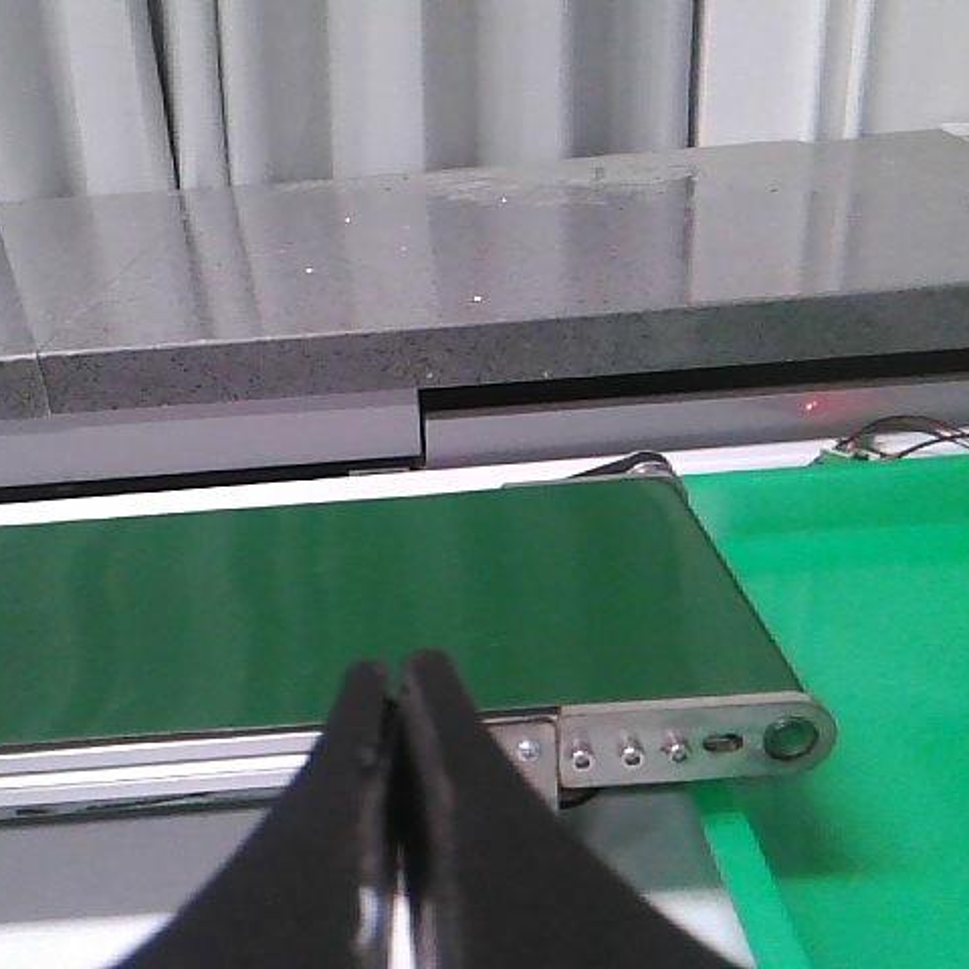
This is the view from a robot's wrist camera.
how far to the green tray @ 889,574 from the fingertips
That's about 16.6 inches.

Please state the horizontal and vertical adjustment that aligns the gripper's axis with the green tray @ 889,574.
It's 9.0 inches to the right and 5.6 inches down in the gripper's frame.

